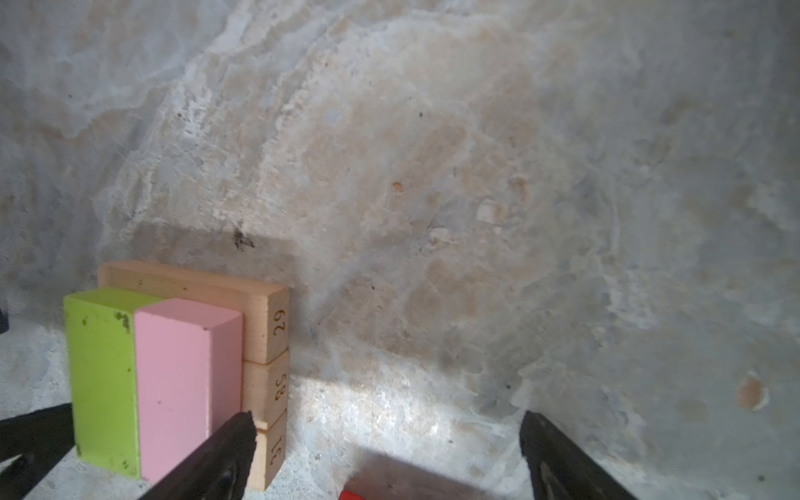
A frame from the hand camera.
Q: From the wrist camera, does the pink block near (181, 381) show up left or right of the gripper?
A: left
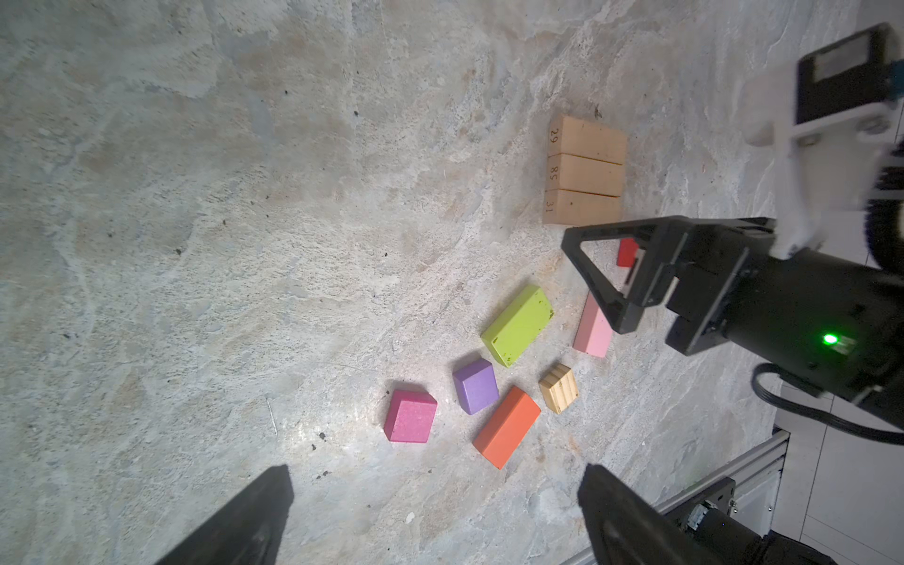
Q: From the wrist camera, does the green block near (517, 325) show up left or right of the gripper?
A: right
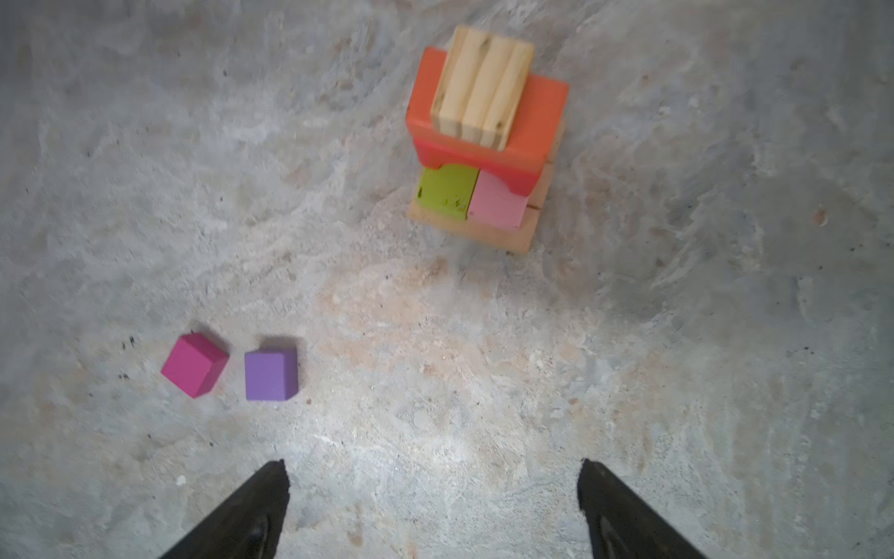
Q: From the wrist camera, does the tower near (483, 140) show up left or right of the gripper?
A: right
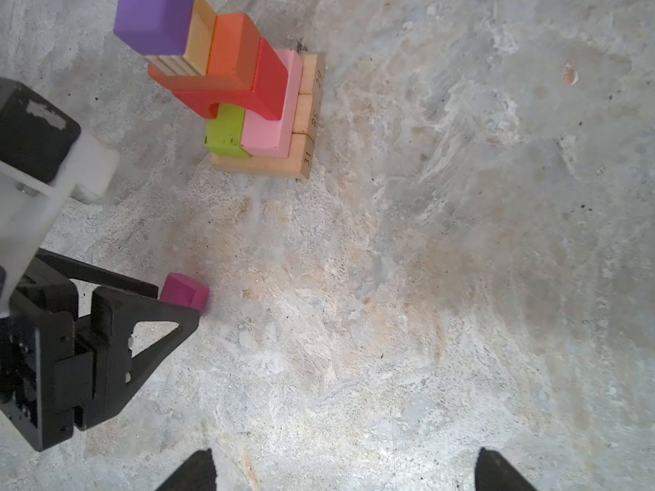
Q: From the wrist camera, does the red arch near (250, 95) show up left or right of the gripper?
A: left
